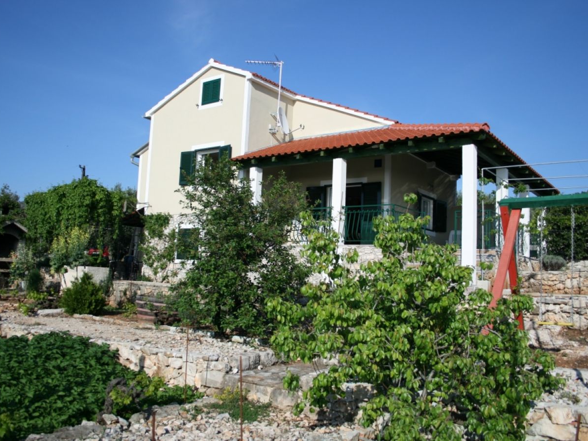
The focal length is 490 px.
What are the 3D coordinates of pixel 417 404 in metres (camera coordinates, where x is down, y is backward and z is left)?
(1.55, -4.16, -1.03)

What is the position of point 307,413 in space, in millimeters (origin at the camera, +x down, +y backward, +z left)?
(2235, -5737, -162)

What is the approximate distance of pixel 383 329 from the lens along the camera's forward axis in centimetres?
437

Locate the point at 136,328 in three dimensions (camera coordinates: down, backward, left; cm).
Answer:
(220, -1008, 321)

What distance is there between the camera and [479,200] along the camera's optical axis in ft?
37.2

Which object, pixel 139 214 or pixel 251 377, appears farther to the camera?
pixel 139 214

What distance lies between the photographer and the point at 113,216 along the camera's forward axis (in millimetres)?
16258

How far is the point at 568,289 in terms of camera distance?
10.5 meters

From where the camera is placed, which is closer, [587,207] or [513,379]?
[513,379]

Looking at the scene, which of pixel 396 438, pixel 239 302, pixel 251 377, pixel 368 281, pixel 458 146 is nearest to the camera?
pixel 396 438

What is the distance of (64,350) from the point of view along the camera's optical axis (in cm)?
717

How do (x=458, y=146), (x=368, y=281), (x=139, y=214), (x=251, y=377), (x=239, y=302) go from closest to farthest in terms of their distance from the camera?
(x=368, y=281), (x=251, y=377), (x=239, y=302), (x=458, y=146), (x=139, y=214)

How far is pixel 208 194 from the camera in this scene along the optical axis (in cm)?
861

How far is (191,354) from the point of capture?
23.2ft

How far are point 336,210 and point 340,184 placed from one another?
74 centimetres

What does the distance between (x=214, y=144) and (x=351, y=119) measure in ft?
13.3

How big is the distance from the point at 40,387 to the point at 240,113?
992 centimetres

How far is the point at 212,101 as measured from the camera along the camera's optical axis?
48.8 feet

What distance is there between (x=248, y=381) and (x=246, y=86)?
9.67 metres

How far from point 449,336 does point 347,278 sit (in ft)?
3.34

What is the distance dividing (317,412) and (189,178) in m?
4.77

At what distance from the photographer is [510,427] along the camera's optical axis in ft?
13.2

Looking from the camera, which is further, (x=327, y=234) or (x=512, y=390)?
(x=327, y=234)
